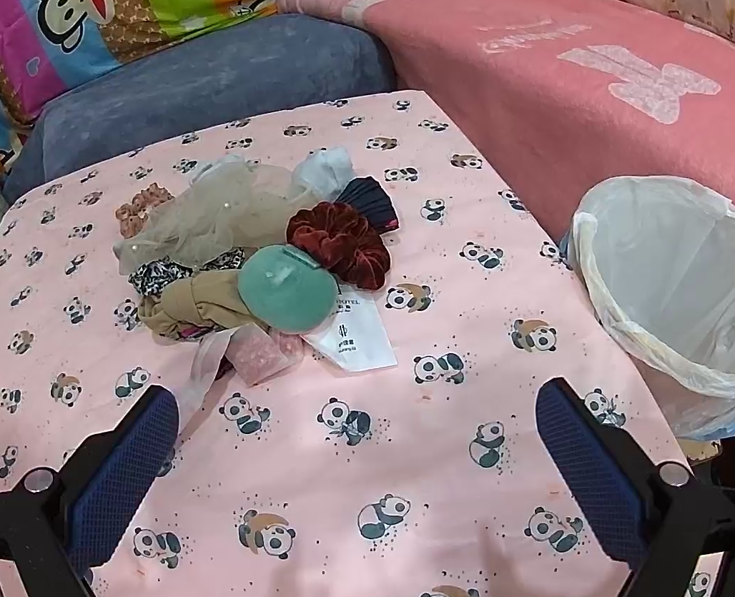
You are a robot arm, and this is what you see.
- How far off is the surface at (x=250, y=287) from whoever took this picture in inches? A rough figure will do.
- 12 inches
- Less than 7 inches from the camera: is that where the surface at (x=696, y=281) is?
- No
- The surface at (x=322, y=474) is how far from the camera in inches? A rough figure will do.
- 10 inches
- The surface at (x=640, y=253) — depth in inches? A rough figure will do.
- 18 inches
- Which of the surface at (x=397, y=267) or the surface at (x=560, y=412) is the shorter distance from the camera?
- The surface at (x=560, y=412)
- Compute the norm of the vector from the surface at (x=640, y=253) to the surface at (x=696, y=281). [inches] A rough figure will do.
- 3 inches
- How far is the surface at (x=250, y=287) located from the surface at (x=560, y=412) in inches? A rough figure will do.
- 10 inches
